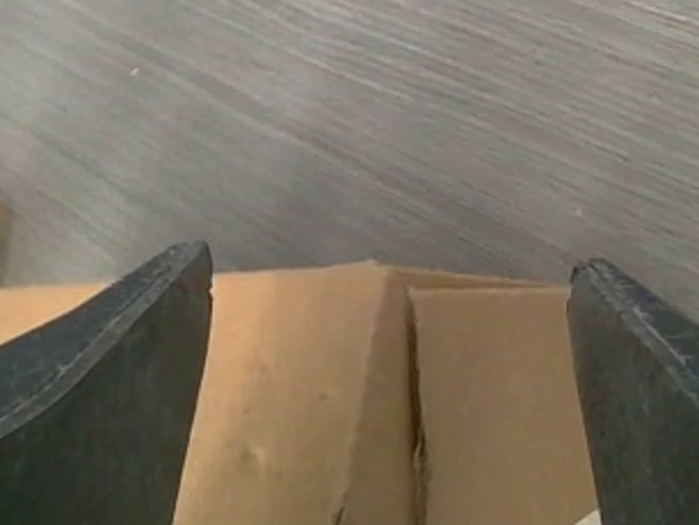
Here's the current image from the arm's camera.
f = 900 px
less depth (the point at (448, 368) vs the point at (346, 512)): The point at (346, 512).
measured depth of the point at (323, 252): 0.388 m.
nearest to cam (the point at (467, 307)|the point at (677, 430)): The point at (677, 430).
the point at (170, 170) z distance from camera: 0.434 m.
